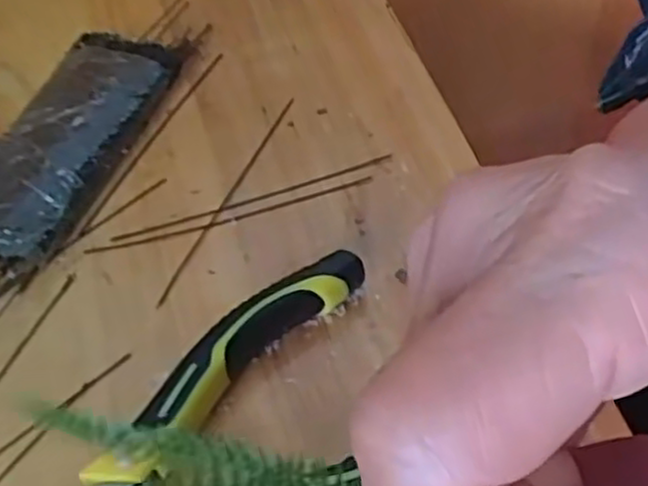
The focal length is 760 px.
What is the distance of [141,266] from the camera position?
0.843 ft

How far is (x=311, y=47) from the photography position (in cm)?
31.9

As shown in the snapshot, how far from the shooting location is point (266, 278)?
0.818 ft

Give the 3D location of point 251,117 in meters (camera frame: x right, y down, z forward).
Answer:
(-0.028, -0.049, 0.297)

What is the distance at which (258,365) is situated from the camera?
0.231 metres

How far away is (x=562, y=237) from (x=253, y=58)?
24.1 centimetres

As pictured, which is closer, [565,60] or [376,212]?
[376,212]

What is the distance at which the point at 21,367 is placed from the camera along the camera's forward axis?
0.771 ft

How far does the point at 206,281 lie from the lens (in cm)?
25.1

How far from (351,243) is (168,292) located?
0.062 metres

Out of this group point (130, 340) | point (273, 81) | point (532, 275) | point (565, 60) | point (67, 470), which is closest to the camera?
point (532, 275)

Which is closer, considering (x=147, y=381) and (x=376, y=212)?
(x=147, y=381)

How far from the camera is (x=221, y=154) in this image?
28.5 centimetres

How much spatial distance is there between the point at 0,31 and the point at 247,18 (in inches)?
4.08

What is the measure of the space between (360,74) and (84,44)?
108 millimetres

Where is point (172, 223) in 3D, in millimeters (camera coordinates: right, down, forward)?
(-52, -7, 267)

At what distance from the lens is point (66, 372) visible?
9.18 inches

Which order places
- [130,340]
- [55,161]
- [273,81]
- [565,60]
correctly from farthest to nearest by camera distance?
[565,60]
[273,81]
[55,161]
[130,340]

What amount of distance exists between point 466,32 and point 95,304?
12.73 inches

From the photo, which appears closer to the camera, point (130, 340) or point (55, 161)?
point (130, 340)

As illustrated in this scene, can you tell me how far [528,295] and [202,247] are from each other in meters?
0.180

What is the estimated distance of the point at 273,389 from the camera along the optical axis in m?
0.226

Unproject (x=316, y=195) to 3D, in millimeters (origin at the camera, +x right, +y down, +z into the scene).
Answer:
(-2, -17, 269)
